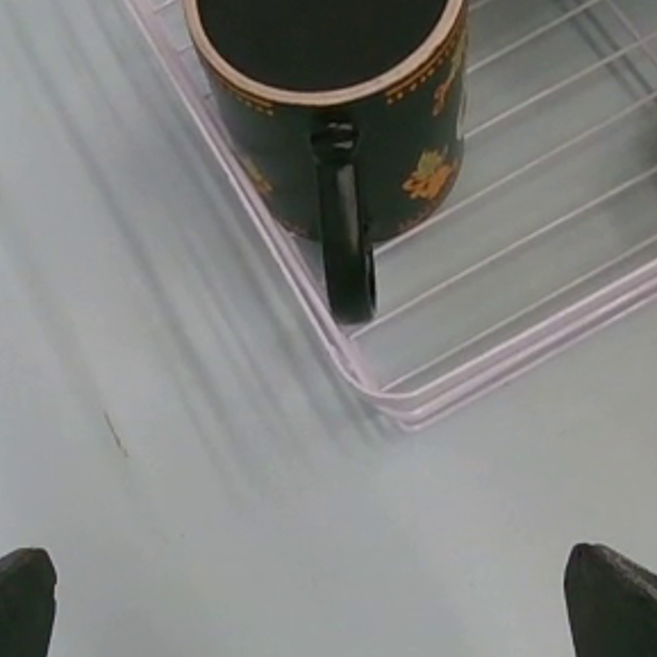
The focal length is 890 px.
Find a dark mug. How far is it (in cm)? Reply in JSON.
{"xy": [326, 12], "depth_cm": 31.9}
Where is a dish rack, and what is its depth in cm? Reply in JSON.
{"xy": [589, 203], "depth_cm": 41.8}
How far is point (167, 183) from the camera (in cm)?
45.2
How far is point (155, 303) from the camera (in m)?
0.437
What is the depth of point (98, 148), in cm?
46.2
